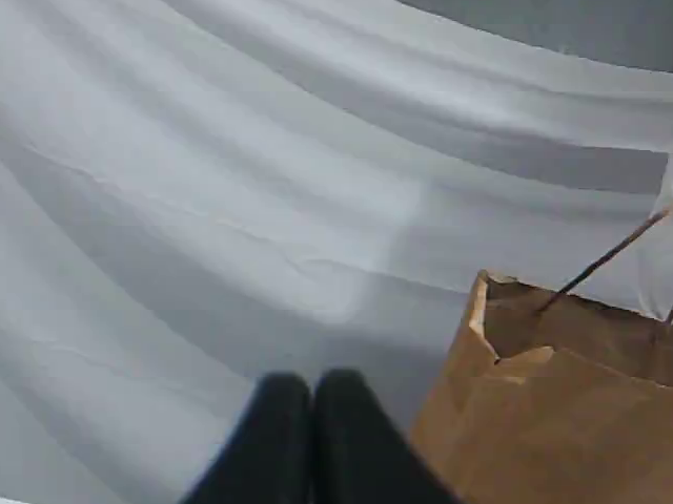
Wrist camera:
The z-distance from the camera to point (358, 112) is 1.31 m.
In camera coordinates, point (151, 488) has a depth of 1.34 m.
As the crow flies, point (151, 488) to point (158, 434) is 0.08 m.
